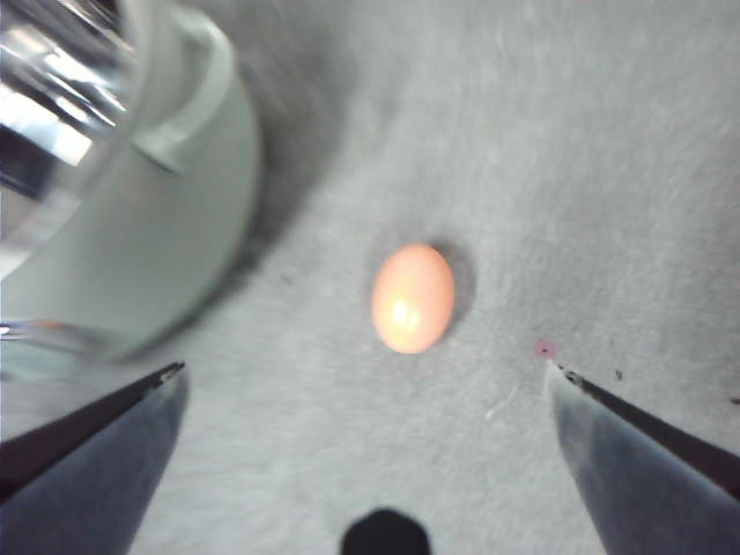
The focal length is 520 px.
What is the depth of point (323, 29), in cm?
37.9
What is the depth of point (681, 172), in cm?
28.5
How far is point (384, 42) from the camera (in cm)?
36.2
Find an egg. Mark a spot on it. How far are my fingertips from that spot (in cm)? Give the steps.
Where the fingertips would meet: pixel (378, 376), depth: about 13.4 cm
Egg: pixel (414, 282), depth: about 26.9 cm
Ahead = object depth - fingertip depth = 26.9 - 13.4 = 13.5 cm
Right of the fingertips: about 1.8 cm
Down from the fingertips: about -2.2 cm
Straight-line distance = sqrt(ahead^2 + right^2 + down^2) = sqrt(13.5^2 + 1.8^2 + (-2.2)^2) = 13.8 cm
